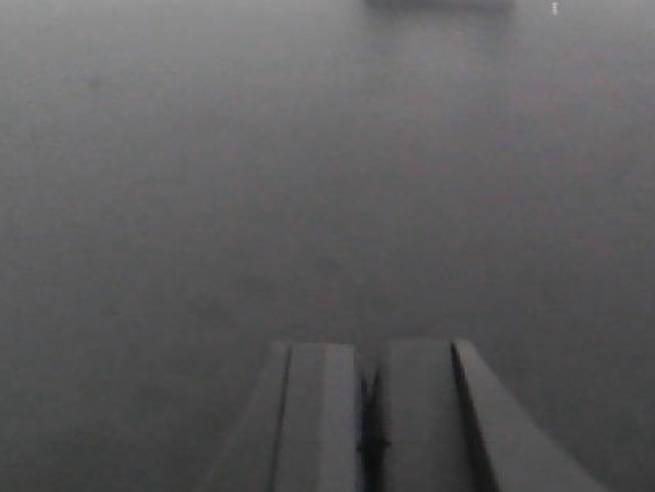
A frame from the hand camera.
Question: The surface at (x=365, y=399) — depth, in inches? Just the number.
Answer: 4.0

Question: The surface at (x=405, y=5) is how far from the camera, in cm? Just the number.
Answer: 71.0

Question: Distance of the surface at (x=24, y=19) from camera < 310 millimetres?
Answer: No

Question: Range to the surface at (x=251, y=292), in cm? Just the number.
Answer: 38.1

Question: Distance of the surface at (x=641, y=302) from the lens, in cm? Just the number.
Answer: 36.1

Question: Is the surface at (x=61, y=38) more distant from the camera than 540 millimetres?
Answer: Yes

